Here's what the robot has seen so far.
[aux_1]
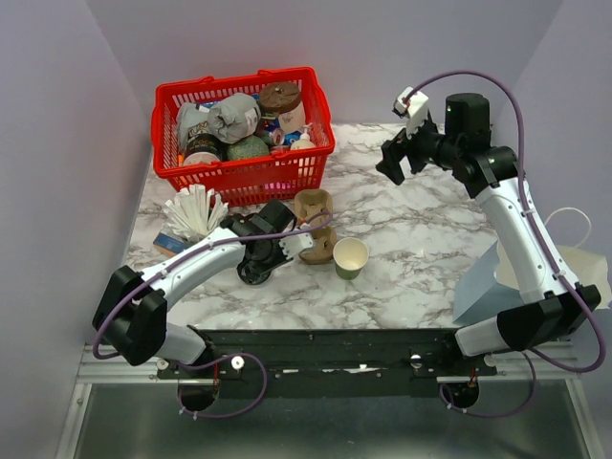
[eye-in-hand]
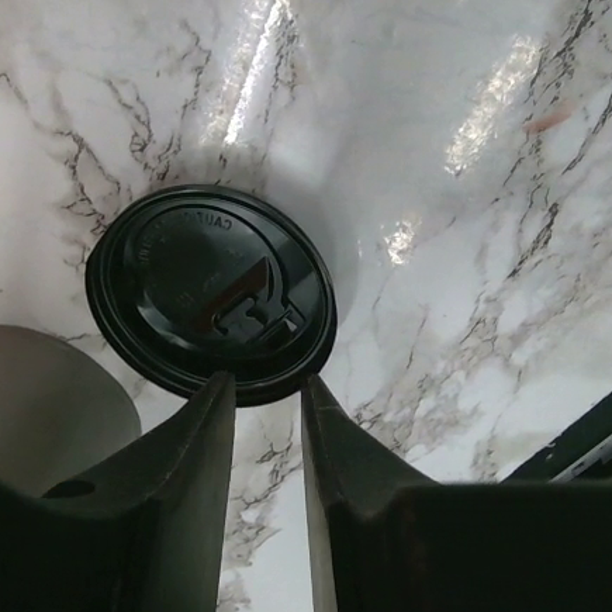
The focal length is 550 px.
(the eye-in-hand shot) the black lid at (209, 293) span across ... 9 centimetres
